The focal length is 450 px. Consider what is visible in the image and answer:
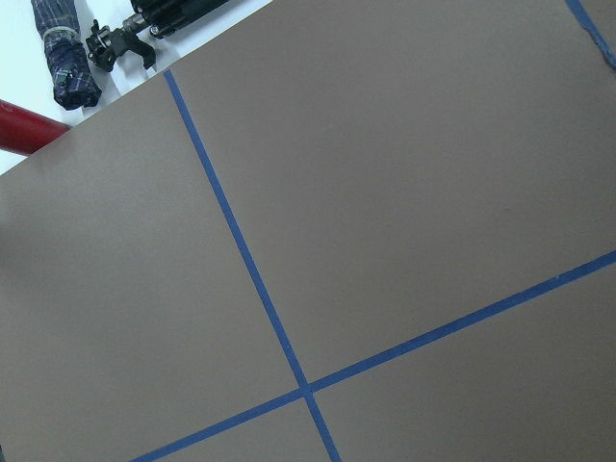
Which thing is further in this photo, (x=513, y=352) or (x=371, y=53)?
(x=371, y=53)

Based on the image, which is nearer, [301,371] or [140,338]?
[301,371]

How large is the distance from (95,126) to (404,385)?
18.27 inches

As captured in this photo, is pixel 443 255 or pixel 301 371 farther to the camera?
pixel 301 371

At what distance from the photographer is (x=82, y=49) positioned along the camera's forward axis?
642 mm

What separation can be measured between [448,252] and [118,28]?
518mm

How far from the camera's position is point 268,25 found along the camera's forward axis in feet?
1.637

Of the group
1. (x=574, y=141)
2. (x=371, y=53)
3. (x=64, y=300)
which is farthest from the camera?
(x=64, y=300)

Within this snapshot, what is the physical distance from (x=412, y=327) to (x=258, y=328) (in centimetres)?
16.2

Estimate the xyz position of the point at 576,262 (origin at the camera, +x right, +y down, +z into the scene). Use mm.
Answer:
(246, 26, 411)

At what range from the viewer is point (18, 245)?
0.565 m

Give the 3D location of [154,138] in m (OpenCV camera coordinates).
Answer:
(-0.181, -0.112, 0.526)

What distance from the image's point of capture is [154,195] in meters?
0.522

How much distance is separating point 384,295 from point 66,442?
0.418 m

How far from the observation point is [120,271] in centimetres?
52.7

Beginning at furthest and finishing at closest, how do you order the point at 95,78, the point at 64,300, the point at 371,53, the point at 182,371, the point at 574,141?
the point at 95,78 > the point at 64,300 > the point at 182,371 > the point at 371,53 > the point at 574,141

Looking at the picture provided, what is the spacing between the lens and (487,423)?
1.384 feet

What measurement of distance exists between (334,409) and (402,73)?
13.83 inches

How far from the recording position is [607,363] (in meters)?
0.400

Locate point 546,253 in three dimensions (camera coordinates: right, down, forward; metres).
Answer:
(0.222, 0.019, 0.418)

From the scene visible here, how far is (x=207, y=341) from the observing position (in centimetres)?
49.6

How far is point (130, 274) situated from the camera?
0.524 meters

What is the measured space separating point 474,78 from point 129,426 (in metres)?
0.532
